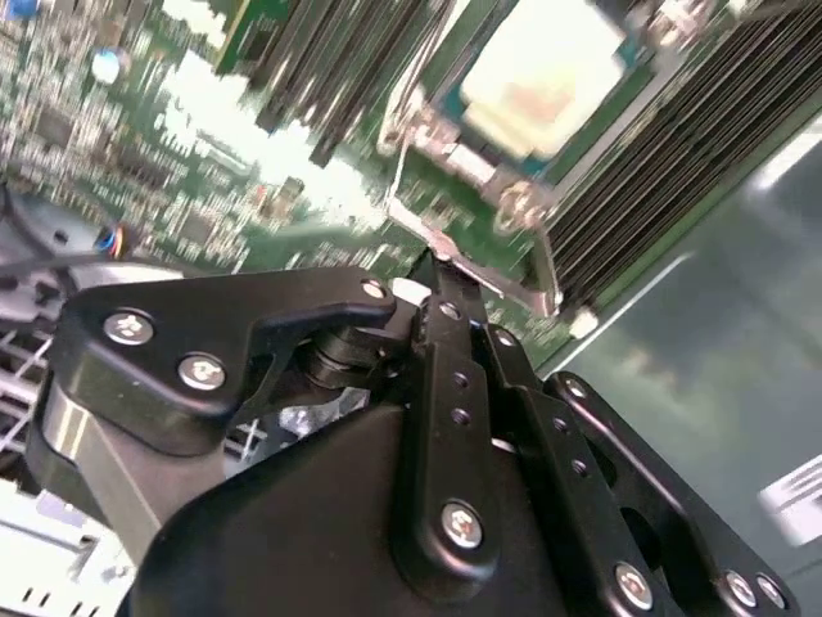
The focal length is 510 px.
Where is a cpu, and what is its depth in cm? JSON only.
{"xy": [546, 66], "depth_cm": 16.5}
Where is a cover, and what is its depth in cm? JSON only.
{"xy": [478, 162], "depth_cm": 18.5}
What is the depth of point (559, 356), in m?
0.24
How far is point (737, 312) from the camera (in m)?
0.17
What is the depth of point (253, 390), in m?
0.09
